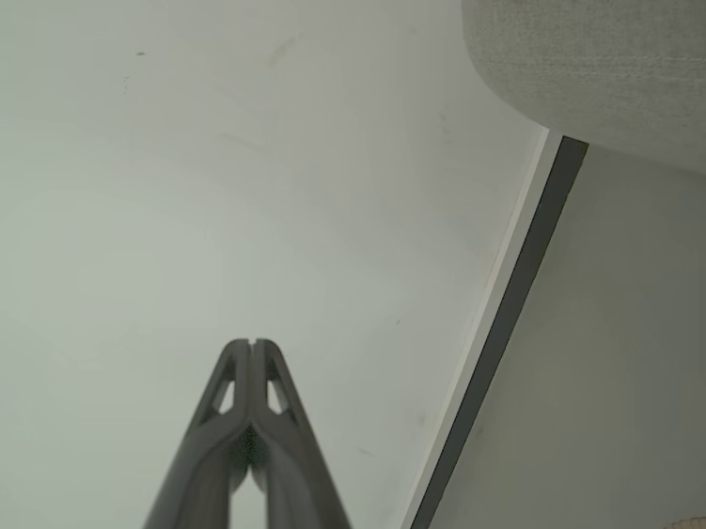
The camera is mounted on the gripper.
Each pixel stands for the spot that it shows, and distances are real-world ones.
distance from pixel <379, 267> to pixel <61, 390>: 55cm.
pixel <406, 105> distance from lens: 63cm.
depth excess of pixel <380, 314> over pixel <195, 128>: 17cm.
